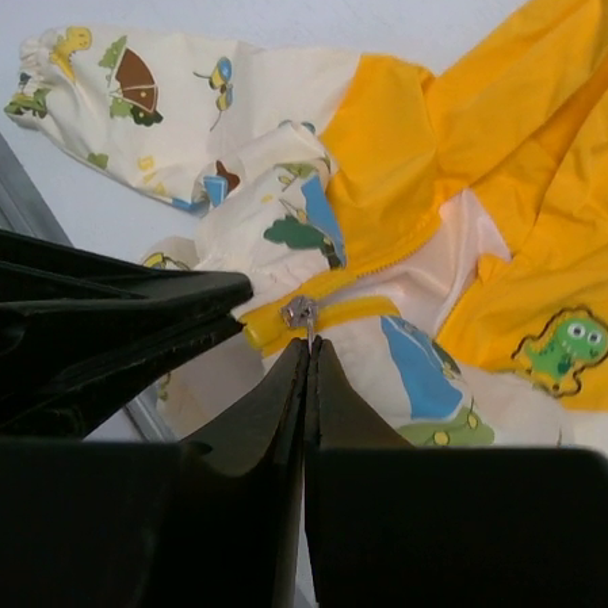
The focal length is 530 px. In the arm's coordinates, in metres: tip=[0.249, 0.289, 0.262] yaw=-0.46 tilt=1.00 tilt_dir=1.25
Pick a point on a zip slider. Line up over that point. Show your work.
Zip slider: at (299, 313)
Spot straight below the gripper: (395, 346)
Gap right in the image ≈ -0.006 m
Gap up in the image ≈ 0.010 m
Image right, in the arm's axes = (cos(yaw), sin(yaw)) = (cos(-0.46), sin(-0.46)) = (0.896, -0.444)
Image up, in the arm's axes = (-sin(yaw), cos(yaw)) = (0.444, 0.896)
Move = gap right × image right + gap up × image up = -0.006 × (0.896, -0.444) + 0.010 × (0.444, 0.896) = (-0.001, 0.012) m
New position = tip + move = (0.249, 0.289) + (-0.001, 0.012) = (0.248, 0.301) m
Length of the move = √((-0.001)² + 0.012²) = 0.012 m
Already lined up (within 0.02 m)? 0.012 < 0.02, so yes
